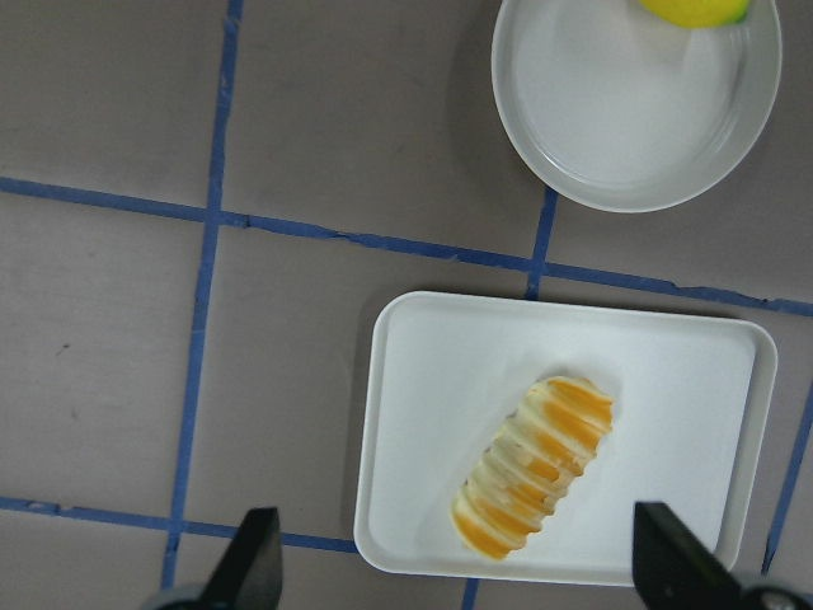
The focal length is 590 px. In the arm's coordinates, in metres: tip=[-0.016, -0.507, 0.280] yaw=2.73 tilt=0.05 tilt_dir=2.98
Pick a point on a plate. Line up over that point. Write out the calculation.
Plate: at (455, 361)
Where the gripper would land: (407, 345)
Error right in the picture: about 0.036 m
Error up in the picture: about -0.014 m
Picture right, in the arm's axes = (cos(yaw), sin(yaw)) = (cos(2.73), sin(2.73)) = (-0.916, 0.400)
Picture up, in the arm's axes = (-sin(yaw), cos(yaw)) = (-0.400, -0.916)
Move = error right * picture right + error up * picture up = 0.036 * (-0.916, 0.400) + (-0.014) * (-0.400, -0.916) = (-0.027, 0.027) m
New position = tip + move = (-0.016, -0.507) + (-0.027, 0.027) = (-0.043, -0.480) m
Distance to move = sqrt((-0.027)^2 + 0.027^2) = 0.038 m
Lined up to begin with (within 0.02 m)? 0.038 >= 0.02, so no
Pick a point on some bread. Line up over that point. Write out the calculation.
Bread: at (543, 447)
Where the gripper would land: (407, 345)
Error right in the picture: about 0.092 m
Error up in the picture: about -0.070 m
Picture right, in the arm's axes = (cos(yaw), sin(yaw)) = (cos(2.73), sin(2.73)) = (-0.916, 0.400)
Picture up, in the arm's axes = (-sin(yaw), cos(yaw)) = (-0.400, -0.916)
Move = error right * picture right + error up * picture up = 0.092 * (-0.916, 0.400) + (-0.070) * (-0.400, -0.916) = (-0.056, 0.101) m
New position = tip + move = (-0.016, -0.507) + (-0.056, 0.101) = (-0.072, -0.406) m
Distance to move = sqrt((-0.056)^2 + 0.101^2) = 0.115 m
Lined up to begin with (within 0.02 m)? 0.115 >= 0.02, so no
